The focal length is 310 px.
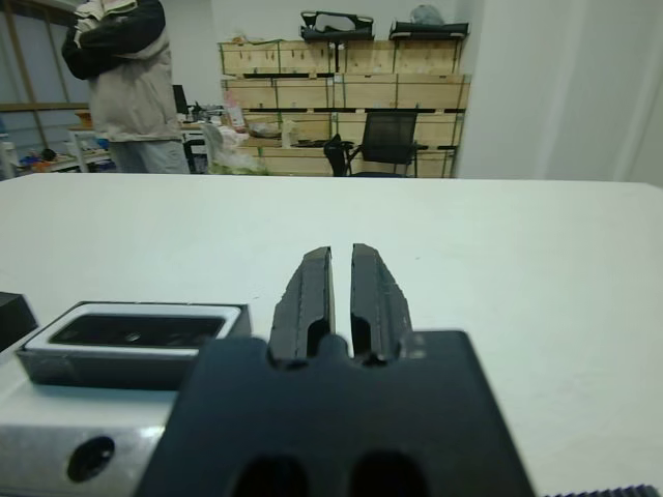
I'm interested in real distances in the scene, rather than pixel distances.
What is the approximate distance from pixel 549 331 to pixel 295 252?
250 mm

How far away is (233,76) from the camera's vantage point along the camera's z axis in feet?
8.777

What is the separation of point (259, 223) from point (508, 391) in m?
0.377

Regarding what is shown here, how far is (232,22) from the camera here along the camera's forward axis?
2.708m

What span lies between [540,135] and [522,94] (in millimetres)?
319

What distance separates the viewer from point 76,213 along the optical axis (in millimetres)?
481

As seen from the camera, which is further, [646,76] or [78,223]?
[646,76]

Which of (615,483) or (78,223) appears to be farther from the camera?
(78,223)

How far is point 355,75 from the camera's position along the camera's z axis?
259.5cm

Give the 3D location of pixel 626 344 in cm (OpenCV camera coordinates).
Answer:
(19.9, 5.5, 21.2)

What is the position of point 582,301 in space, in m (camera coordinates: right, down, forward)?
(0.207, 0.031, 0.263)

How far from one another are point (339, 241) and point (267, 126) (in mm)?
2769

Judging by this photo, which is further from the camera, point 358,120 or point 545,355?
point 358,120

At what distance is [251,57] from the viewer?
8.589 ft

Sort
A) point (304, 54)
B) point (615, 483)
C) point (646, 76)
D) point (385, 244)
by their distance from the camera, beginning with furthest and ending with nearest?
1. point (304, 54)
2. point (646, 76)
3. point (385, 244)
4. point (615, 483)

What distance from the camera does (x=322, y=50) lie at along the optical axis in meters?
2.548

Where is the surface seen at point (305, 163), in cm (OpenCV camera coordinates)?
(-34.2, -94.9, 283.2)

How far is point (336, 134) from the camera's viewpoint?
2745 mm

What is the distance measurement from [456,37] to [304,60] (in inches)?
49.05

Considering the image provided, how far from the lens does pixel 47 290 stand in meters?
0.259

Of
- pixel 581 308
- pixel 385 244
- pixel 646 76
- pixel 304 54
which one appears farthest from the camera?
pixel 304 54

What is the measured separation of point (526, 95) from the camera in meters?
2.207

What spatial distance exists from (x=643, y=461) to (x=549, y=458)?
44 mm
